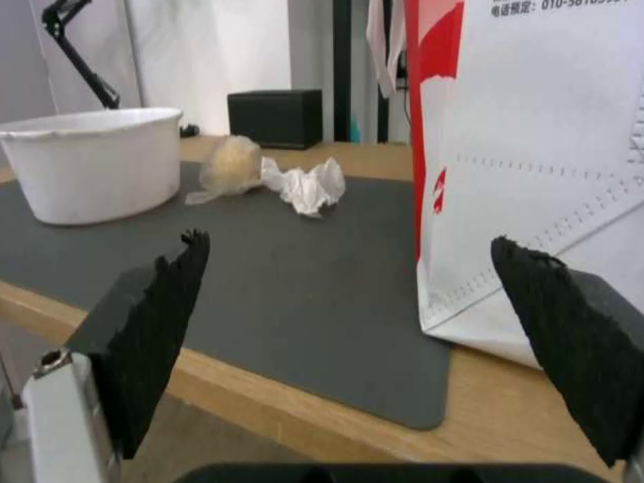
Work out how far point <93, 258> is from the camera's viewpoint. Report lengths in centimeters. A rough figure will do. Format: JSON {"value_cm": 36}
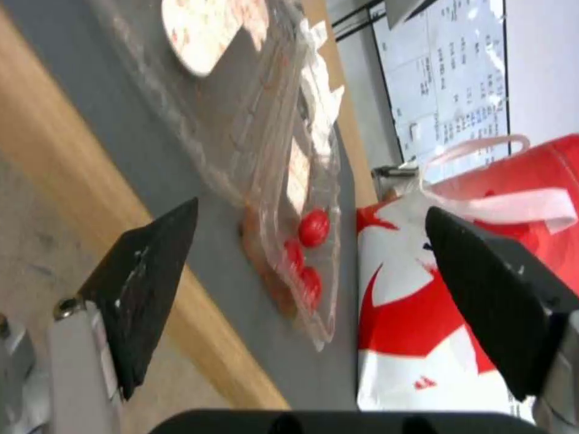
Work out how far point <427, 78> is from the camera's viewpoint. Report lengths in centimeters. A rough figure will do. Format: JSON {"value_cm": 278}
